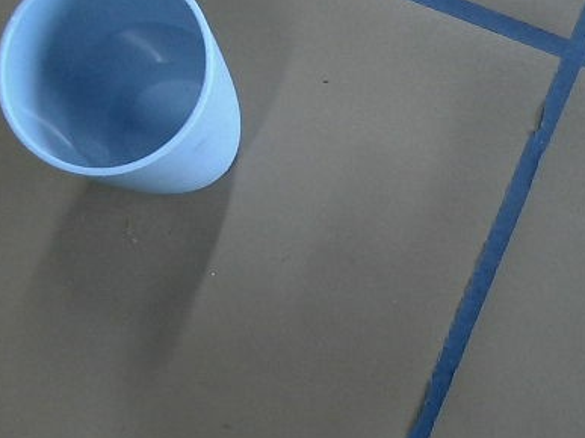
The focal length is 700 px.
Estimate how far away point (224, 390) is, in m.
0.338
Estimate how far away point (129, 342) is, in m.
0.342
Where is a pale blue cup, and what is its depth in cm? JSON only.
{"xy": [115, 86], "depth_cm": 32.3}
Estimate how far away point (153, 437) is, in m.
0.337
